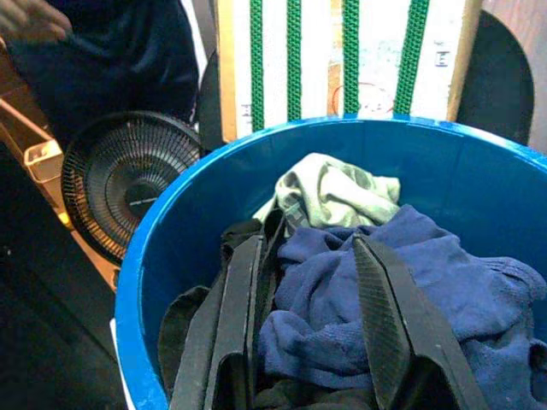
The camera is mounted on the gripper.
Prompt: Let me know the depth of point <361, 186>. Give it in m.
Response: around 0.331 m

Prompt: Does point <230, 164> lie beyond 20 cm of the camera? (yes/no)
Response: yes

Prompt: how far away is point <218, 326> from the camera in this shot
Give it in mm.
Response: around 71 mm

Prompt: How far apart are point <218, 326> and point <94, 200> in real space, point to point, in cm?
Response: around 73.6 cm

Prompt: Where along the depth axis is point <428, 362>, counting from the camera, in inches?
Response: around 2.6 in

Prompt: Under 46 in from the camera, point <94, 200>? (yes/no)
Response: yes

